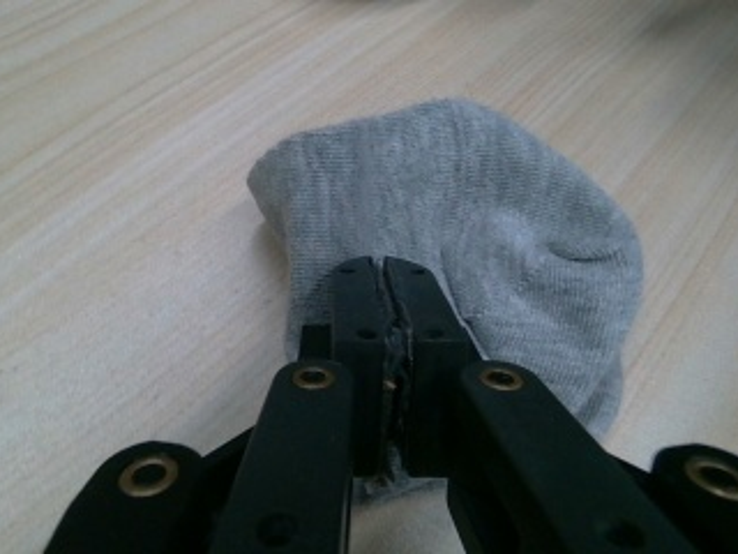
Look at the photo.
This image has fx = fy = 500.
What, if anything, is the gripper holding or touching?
The gripper is grasping a grey sock between its jaws.
Camera distance of the point at (47, 423) in centimetres? Answer in a sentence.
The point at (47, 423) sits 9.8cm from the camera.
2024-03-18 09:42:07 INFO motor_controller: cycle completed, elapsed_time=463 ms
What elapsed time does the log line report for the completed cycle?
463 ms
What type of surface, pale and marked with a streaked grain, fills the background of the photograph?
A light wood-grain surface
How far does the camera sit from the sock at pixel (494, 218) in centimetres? Answer in a sentence.
The distance between the lens and the sock at pixel (494, 218) is 10.7cm.
Tell me the distance from the viewpoint to the point at (296, 144). Use centimetres. Answer in a sentence.
Measured from the camera, the point at (296, 144) is 9.4cm away.
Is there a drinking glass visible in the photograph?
No, there is not.
How far does the camera sit from the point at (446, 520) in centimetres? Answer in a sentence.
The point at (446, 520) has a depth from the camera of 9.6cm.
